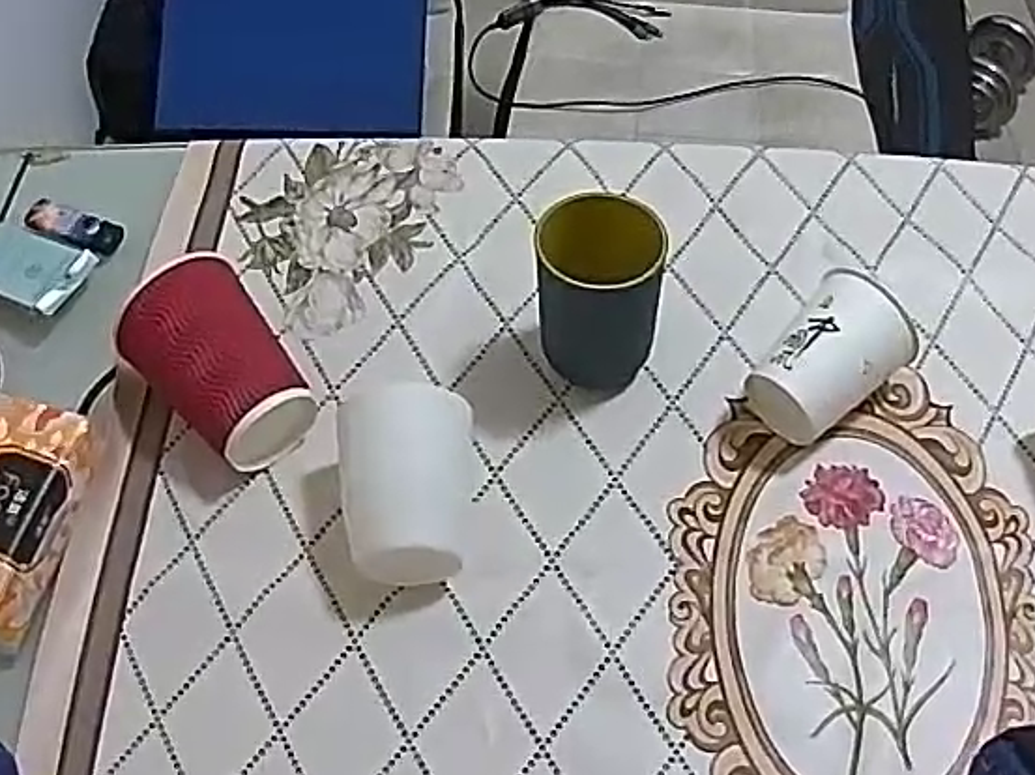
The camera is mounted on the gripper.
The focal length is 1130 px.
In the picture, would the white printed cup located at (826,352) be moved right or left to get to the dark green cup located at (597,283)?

left

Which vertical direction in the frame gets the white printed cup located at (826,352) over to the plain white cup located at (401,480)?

down

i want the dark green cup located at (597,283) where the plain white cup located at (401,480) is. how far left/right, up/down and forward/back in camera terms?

left by 10.9 cm; down by 10.9 cm; back by 6.2 cm

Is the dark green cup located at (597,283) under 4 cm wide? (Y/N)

N

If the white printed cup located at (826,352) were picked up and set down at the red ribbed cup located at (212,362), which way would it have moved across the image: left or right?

left

